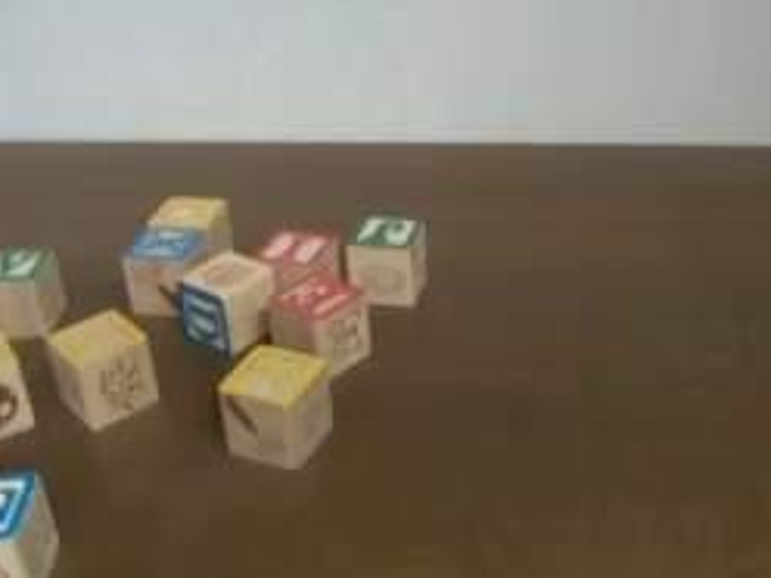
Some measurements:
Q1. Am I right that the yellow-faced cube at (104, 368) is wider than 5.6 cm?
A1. no

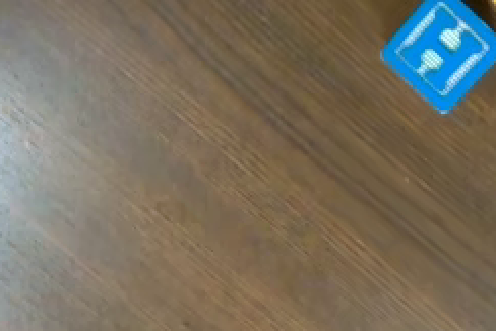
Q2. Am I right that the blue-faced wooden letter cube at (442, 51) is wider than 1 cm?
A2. yes

